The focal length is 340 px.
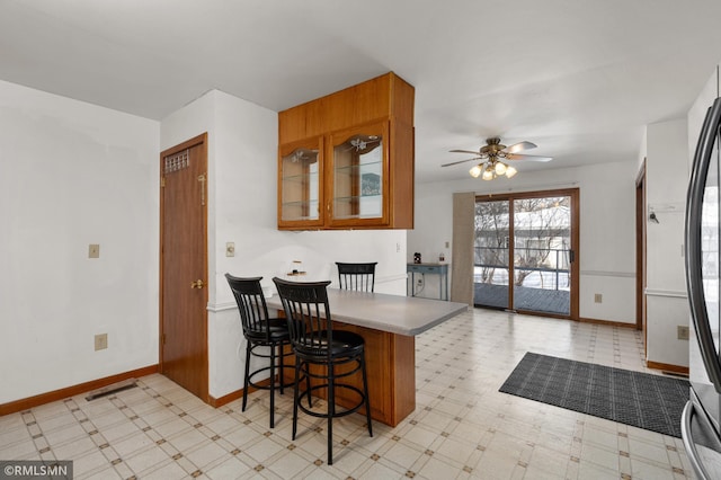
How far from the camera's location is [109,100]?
9.26 ft

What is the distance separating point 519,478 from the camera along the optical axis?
1860mm

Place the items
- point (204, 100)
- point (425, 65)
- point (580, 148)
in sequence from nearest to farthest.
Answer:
1. point (425, 65)
2. point (204, 100)
3. point (580, 148)

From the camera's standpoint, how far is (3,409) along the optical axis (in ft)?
8.07

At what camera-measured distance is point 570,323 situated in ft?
17.0

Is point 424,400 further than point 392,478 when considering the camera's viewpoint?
Yes

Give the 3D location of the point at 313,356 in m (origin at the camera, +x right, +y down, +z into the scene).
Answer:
(-0.28, 0.71, 2.04)

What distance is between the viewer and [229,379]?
2699 mm

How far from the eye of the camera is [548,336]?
179 inches

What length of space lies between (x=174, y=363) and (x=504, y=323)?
4441 mm

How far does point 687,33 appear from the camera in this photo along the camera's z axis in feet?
6.20

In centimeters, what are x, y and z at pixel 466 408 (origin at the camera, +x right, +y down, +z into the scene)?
(83, 131, 262)

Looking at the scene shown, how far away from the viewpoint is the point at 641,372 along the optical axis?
3.33 m

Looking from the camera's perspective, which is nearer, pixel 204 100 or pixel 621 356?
pixel 204 100

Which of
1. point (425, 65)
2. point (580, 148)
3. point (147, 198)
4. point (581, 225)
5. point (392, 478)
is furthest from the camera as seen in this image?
point (581, 225)

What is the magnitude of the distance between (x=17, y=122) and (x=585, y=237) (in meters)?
6.75

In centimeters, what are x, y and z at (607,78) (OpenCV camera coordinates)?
(177, -116, 242)

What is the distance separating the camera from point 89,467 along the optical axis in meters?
1.94

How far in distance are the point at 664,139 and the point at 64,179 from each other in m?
5.45

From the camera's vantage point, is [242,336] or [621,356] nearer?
[242,336]

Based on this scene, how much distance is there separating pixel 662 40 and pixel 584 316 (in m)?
4.45

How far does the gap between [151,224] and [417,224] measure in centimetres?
504

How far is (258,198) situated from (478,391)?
2516 mm
